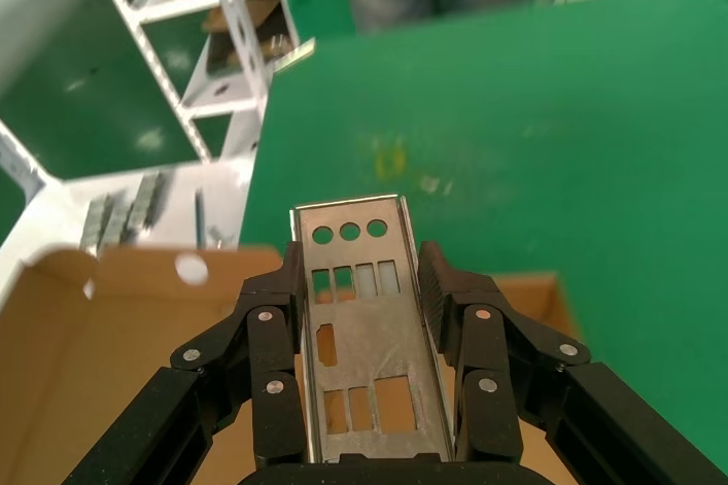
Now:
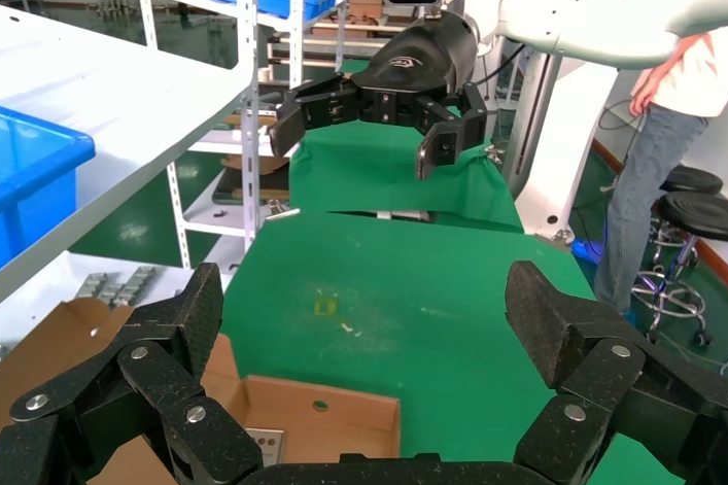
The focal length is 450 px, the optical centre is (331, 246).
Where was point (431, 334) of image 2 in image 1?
[554, 162]
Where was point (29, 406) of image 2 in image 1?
on the gripper
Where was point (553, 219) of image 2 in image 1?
out of view
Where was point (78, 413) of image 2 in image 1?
on the gripper
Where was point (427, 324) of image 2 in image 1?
[543, 150]
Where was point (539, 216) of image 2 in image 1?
out of view
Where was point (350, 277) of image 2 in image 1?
[411, 113]
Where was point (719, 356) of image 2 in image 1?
out of view
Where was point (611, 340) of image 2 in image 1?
on the gripper
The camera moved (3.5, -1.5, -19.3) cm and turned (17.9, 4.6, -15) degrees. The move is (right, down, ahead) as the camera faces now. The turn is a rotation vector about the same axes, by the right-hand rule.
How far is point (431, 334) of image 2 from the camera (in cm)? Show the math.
In image 1: (554, 162)
Lens distortion: small
Without the rotation = (554, 162) rotated by (-17.9, -4.6, 15) degrees = (508, 357)
Shift in x = 508 - 431 = 77 px
Pixels from centre = 508 - 331 = 177 px
Depth = (focal length * move right - pixels from centre * move ahead) / shift = (450 * 3.5 - 177 * (-19.3)) / 77 = (1575 - (-3416.1)) / 77 = 4991.1 / 77 = 64.8 cm
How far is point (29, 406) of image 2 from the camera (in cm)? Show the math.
In image 1: it moves with the camera, so can't triangulate
Estimated depth ≈ 9.0 cm
